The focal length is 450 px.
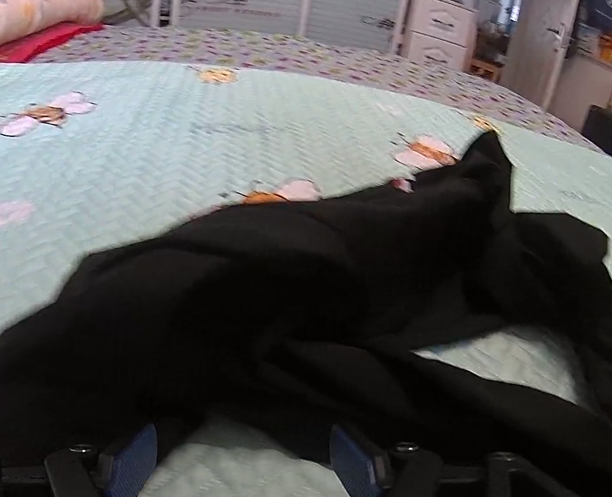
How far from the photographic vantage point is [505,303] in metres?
0.295

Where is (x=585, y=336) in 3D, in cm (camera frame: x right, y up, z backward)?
(20.6, -5.3, -27.7)

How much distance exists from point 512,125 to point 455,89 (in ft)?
0.962

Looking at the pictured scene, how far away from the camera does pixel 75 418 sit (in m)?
0.132

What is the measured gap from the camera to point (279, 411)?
0.618 ft

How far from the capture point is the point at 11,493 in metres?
0.069

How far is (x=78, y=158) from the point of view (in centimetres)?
42.3

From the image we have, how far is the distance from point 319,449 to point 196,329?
8.4 centimetres

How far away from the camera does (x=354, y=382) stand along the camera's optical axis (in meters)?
0.187

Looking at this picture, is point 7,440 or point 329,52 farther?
point 329,52

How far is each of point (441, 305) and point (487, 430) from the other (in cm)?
11.6

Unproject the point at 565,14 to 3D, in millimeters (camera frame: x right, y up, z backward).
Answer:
(1692, 1551, -2242)

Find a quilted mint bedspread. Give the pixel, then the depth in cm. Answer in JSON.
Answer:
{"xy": [141, 164], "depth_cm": 43.3}

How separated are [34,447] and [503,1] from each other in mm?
3493

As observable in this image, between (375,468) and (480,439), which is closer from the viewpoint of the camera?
(375,468)

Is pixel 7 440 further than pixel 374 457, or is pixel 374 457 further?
pixel 7 440

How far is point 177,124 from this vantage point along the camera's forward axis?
54.2 centimetres

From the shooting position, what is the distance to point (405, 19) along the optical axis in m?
2.333
